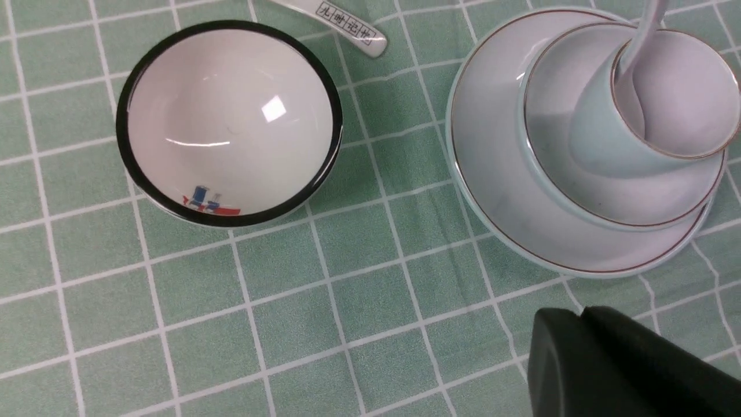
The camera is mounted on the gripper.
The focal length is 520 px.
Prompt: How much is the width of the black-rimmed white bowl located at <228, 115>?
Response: About 4 in.

